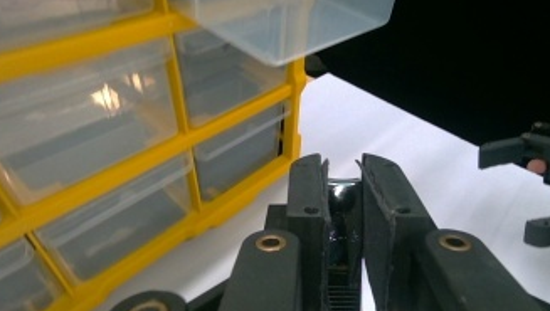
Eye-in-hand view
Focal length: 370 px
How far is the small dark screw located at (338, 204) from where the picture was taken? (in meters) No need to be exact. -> 0.09m
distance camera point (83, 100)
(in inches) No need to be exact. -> 9in
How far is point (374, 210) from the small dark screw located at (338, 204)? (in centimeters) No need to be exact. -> 1cm
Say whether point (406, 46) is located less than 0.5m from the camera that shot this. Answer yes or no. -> No
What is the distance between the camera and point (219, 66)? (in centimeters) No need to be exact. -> 29cm
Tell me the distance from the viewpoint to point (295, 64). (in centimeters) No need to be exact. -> 35cm
